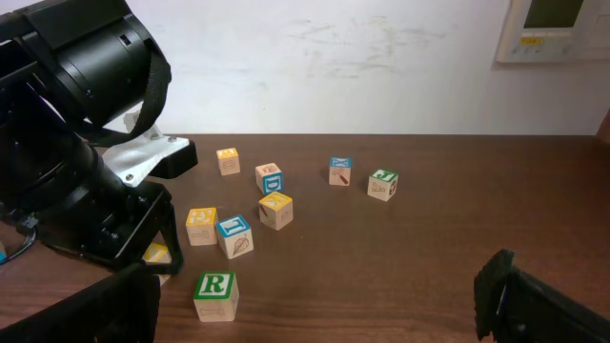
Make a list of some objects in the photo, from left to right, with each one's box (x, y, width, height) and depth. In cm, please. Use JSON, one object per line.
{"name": "wooden letter block", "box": [186, 208, 32, 38], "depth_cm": 33.9}
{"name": "wooden letter block", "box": [193, 272, 46, 50], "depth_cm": 25.6}
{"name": "wooden letter block", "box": [216, 214, 38, 45], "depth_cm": 32.1}
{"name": "wooden letter block", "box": [216, 148, 24, 27], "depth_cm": 47.9}
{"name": "wooden letter block", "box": [255, 163, 29, 32], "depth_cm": 42.8}
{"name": "wooden letter block", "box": [259, 192, 35, 39], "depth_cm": 35.9}
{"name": "wooden letter block", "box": [329, 157, 23, 29], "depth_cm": 45.2}
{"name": "wooden letter block", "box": [368, 169, 30, 32], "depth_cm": 41.4}

